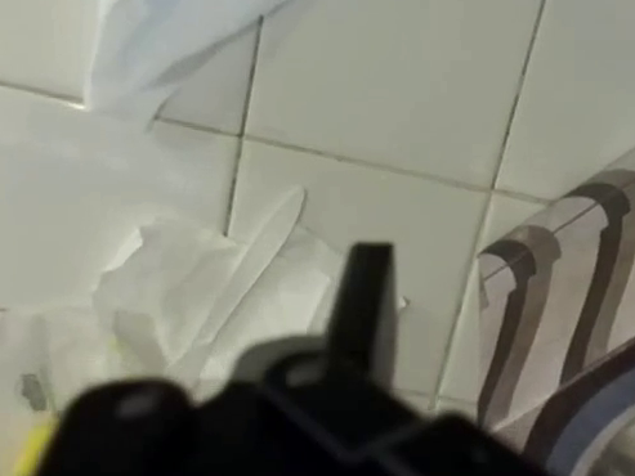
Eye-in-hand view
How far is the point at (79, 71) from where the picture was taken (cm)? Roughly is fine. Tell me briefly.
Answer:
The range from the camera to the point at (79, 71) is 42 cm.
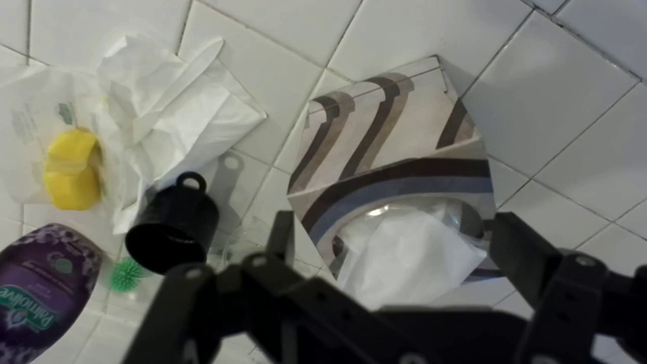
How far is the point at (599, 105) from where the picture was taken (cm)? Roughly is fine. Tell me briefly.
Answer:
The range from the camera to the point at (599, 105) is 31 cm.
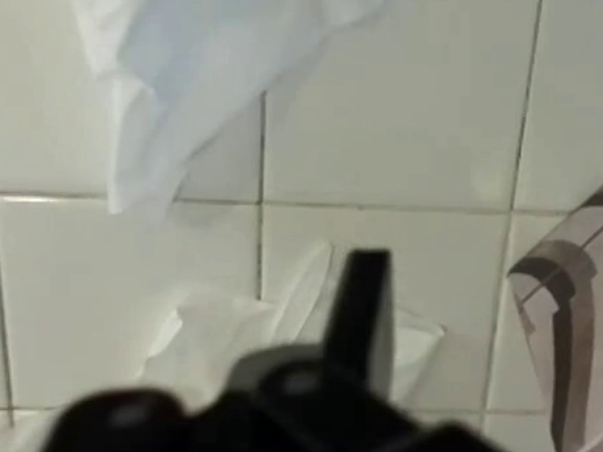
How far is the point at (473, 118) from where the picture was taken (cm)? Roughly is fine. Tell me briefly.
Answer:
The range from the camera to the point at (473, 118) is 41 cm.
